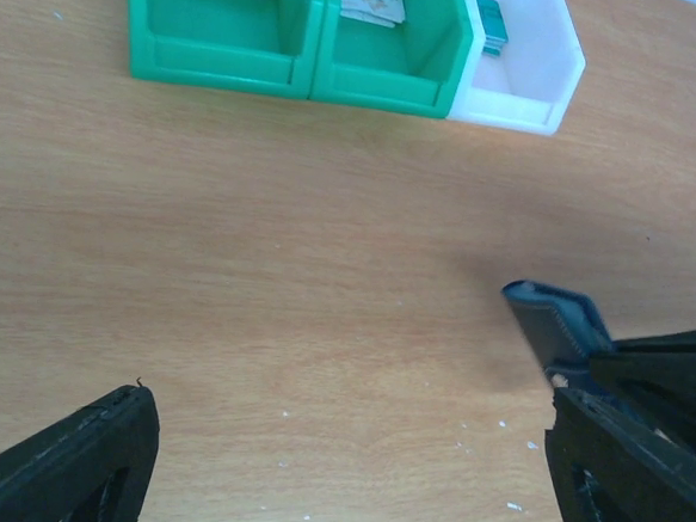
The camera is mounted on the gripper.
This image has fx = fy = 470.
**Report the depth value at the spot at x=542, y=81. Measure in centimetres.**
43.5

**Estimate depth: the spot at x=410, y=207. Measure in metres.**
0.379

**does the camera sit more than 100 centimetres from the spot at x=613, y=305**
no

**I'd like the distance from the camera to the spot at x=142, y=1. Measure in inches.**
10.8

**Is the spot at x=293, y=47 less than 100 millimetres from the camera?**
no

